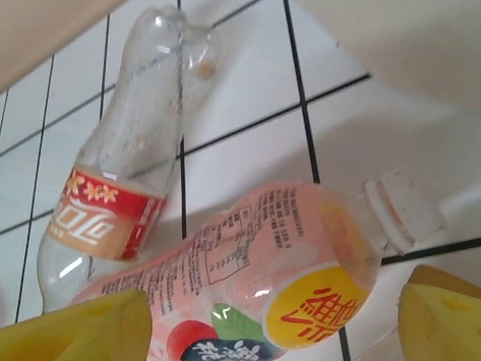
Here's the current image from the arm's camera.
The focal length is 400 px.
The left/right displacement of the pink bottle relative to the tool tip is 0.2 cm left.
